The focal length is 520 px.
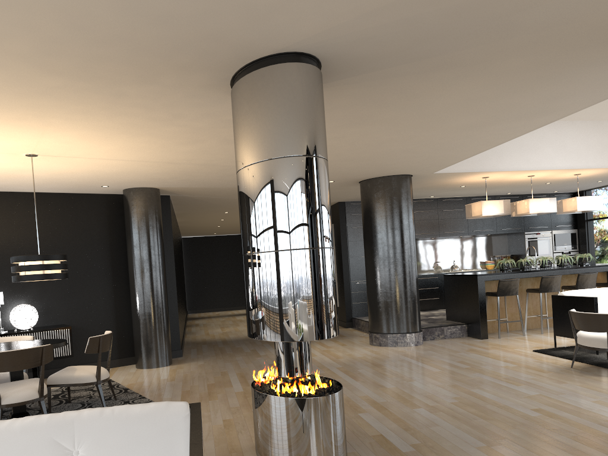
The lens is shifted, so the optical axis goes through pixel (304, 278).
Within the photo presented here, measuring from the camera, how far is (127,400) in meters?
5.85

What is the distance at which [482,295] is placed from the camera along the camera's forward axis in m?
8.56

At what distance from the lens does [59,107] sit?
13.3 ft

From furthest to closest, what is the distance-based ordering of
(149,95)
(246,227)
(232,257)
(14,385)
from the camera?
1. (232,257)
2. (14,385)
3. (149,95)
4. (246,227)

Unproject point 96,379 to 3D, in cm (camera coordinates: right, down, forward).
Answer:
(-218, 106, 551)

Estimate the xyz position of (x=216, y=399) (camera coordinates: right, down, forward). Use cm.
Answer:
(-95, 132, 569)

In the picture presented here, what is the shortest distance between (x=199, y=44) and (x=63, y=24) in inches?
29.2

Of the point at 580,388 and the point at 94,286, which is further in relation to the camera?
the point at 94,286

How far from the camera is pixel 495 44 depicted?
11.2 feet

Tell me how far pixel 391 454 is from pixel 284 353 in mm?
1054

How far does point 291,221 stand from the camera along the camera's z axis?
11.0ft

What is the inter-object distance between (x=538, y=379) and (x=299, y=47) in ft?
14.1

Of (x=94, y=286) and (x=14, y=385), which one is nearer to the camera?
(x=14, y=385)

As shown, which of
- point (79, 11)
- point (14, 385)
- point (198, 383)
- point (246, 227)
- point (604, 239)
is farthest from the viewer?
point (604, 239)

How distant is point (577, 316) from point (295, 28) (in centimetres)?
459

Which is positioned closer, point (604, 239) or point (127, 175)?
point (127, 175)

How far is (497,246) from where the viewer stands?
12.8m

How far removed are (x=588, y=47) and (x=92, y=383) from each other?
17.3 ft

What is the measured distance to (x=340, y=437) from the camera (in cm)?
346

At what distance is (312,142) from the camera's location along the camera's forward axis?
3366mm

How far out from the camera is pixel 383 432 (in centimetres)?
422

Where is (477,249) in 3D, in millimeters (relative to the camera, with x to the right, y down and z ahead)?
(4211, -707, 12708)

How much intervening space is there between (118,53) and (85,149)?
8.19 ft
